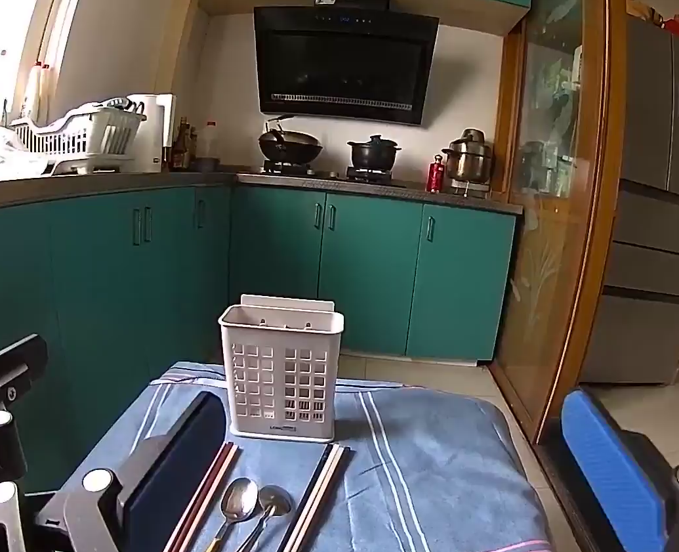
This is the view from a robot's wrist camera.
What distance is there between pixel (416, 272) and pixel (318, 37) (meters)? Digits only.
1.25
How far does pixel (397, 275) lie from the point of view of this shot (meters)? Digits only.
1.77
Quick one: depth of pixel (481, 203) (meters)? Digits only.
1.67
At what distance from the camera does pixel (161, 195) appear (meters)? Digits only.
1.14
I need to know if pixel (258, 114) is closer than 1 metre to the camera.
No.
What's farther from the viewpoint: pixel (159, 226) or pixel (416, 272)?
pixel (416, 272)
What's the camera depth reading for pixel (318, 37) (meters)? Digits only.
1.75
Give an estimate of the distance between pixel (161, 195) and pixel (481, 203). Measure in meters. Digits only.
1.28
